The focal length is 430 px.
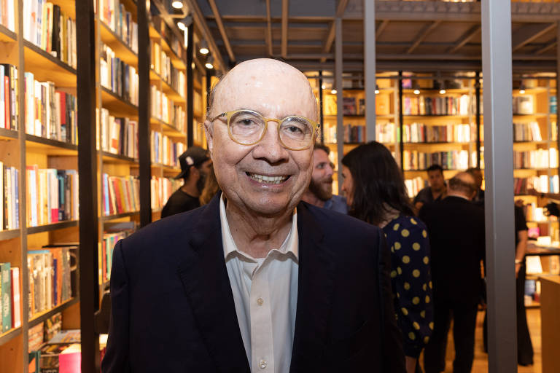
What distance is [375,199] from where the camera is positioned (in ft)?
7.07

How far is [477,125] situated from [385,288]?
709 centimetres

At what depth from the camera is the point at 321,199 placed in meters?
2.91

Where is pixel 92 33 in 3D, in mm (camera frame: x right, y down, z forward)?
(-938, -770, 2160)

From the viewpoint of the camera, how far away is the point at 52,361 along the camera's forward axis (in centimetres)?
226

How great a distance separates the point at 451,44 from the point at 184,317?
22.7 ft

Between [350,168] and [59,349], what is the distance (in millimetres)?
1854

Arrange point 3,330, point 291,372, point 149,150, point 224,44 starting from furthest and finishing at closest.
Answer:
point 224,44, point 149,150, point 3,330, point 291,372

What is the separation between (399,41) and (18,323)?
248 inches

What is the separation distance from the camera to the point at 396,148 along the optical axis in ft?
24.2

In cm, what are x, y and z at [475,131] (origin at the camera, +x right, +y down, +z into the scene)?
(337, -95, 740)

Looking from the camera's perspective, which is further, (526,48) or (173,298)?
(526,48)

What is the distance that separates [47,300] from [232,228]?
64.6 inches

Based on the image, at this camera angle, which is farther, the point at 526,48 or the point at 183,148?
the point at 526,48

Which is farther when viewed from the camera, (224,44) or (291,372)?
(224,44)

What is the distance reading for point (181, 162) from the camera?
343 centimetres

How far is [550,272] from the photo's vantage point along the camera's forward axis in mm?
6809

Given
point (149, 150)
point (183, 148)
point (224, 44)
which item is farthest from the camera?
point (224, 44)

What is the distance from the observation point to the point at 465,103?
293 inches

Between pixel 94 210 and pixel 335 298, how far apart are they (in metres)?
1.56

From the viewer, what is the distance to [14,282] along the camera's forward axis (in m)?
1.90

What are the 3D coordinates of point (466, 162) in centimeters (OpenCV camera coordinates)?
(318, -42, 735)

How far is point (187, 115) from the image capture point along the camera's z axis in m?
5.34
